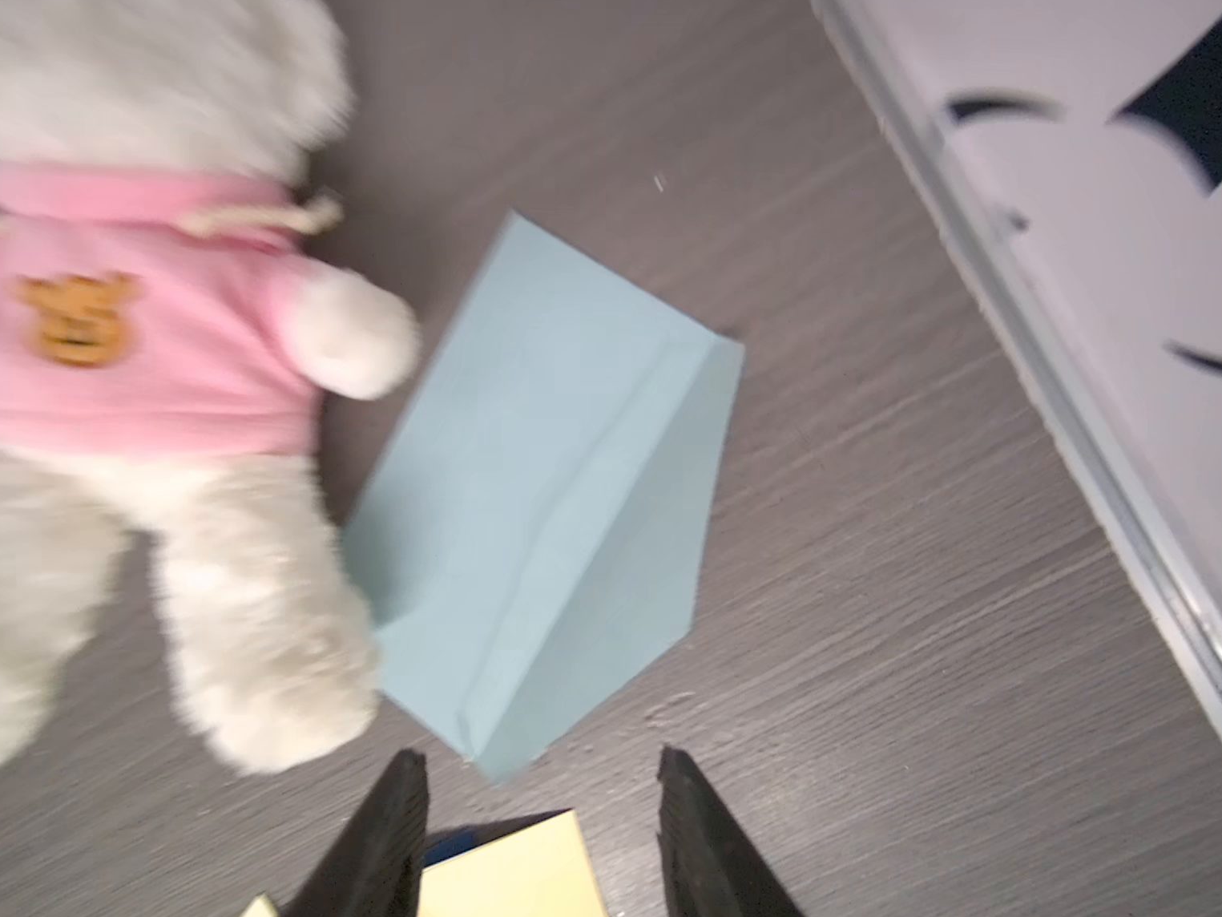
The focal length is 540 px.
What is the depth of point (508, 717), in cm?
24.8
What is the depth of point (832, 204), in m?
0.235
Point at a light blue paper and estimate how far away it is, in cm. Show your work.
Position in the image: (529, 526)
Endpoints: (434, 732), (662, 303)
Span in the image = sqrt((662 - 434)**2 + (732 - 303)**2) = 486 px
Physical span ~ 21.2 cm
Depth = focal length * physical span / span in the image = 540 * 21.2 / 486 = 23.6 cm
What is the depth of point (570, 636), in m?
0.245
